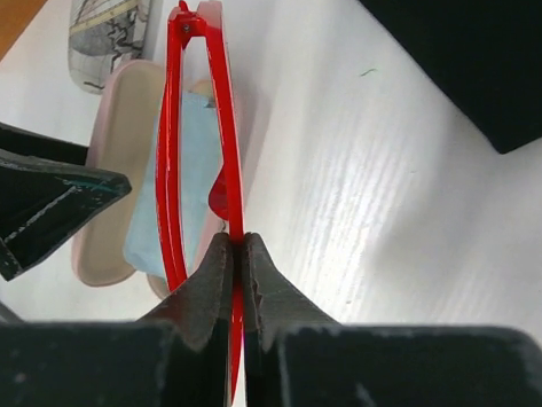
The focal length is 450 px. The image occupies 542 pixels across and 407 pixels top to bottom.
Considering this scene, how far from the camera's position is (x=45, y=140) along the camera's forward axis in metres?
0.27

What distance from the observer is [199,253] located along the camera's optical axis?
311mm

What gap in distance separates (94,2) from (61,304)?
271 millimetres

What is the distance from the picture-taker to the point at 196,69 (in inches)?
12.69

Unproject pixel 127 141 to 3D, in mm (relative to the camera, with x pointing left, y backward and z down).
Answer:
(93, -284, -40)

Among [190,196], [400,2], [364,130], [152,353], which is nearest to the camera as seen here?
[152,353]

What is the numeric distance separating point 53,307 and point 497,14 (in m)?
0.42

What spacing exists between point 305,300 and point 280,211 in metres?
0.20

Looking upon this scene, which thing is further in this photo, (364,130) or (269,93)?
(269,93)

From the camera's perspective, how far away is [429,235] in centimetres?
24.8

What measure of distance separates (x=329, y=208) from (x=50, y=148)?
17.7 cm

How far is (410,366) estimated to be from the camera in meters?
0.03

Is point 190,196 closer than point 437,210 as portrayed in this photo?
No

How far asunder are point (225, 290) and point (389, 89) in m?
0.20

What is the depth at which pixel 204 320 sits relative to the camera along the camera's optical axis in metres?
0.08

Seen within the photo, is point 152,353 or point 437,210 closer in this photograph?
point 152,353

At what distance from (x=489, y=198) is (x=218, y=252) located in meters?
0.17

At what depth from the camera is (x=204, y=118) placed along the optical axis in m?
0.31

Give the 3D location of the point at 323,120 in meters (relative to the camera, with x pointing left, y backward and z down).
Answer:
(-0.032, -0.275, -0.051)

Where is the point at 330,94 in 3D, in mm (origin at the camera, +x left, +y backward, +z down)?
(-36, -273, -66)

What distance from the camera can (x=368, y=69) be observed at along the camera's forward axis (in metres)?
0.26

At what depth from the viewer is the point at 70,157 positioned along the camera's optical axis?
27.9cm

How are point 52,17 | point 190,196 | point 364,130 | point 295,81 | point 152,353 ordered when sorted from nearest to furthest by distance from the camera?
point 152,353 → point 364,130 → point 295,81 → point 190,196 → point 52,17
